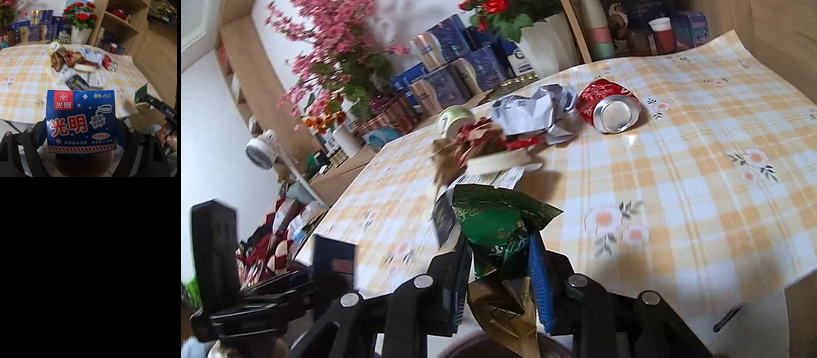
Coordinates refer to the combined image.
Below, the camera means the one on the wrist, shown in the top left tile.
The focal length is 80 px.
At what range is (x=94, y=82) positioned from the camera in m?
0.271

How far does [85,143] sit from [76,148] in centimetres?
1.2

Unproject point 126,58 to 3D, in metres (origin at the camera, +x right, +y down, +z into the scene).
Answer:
(0.388, -0.300, 0.758)

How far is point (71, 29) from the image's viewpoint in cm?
54.6

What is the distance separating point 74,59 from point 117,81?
229 mm

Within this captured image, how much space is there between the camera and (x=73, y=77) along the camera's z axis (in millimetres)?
251

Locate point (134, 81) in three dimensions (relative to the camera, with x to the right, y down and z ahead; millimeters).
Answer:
(277, -41, 456)

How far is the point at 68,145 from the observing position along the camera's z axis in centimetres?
7.7

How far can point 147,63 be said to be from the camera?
0.662 m

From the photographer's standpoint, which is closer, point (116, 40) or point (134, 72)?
point (134, 72)

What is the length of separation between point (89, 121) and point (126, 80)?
16.06 inches

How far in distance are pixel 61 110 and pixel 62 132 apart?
2.6 centimetres

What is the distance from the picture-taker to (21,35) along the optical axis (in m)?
0.484

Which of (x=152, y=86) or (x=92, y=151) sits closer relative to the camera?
(x=92, y=151)

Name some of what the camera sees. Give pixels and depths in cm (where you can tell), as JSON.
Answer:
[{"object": "checked table", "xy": [12, 76], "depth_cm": 21.7}, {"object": "green cup", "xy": [54, 47], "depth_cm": 32.0}, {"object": "black packet", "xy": [77, 83], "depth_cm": 24.5}, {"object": "blue ice-cream carton", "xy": [80, 120], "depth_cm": 8.7}, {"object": "dark red trash bin", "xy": [81, 163]}]

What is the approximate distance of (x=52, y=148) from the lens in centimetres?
7.3

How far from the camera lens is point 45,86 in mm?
239

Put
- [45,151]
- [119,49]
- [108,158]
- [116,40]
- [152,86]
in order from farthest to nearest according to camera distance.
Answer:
[116,40] > [119,49] > [152,86] > [45,151] > [108,158]
